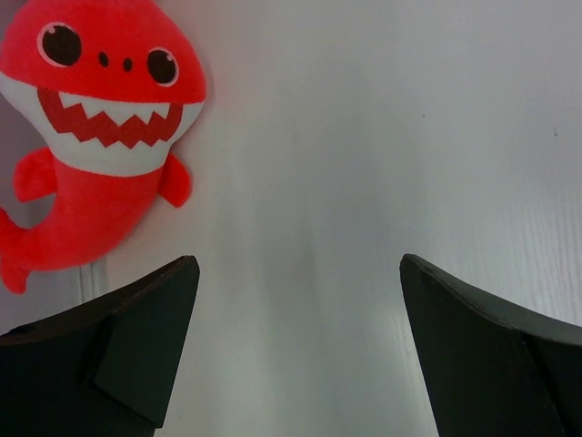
What is the depth gap between the gripper fingertips and the red shark at (x=95, y=155), along the approach direction only? (in inches) Tell me briefly.
3.6 inches.
The gripper needs to line up with the red shark at (x=95, y=155); what side-to-side move does that take? (in inches) Tell me briefly.
5.1 inches to the left or so.
